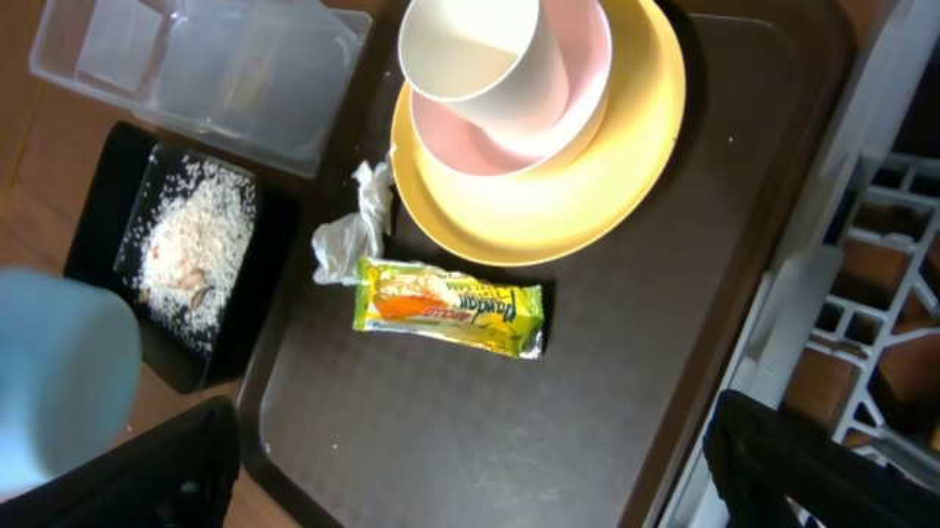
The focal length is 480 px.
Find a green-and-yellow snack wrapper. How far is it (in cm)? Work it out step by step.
Pixel: (448, 307)
Edge pixels: (444, 339), (456, 271)
Size in the image = sqrt((456 - 444)**2 + (339 - 271)**2) = 69 px
True size ~ 4.3 cm
Distance = focal length * true size / size in the image = 480 * 4.3 / 69 = 29.9 cm
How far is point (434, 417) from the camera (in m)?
0.31
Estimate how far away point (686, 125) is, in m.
0.26
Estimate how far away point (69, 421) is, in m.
0.23
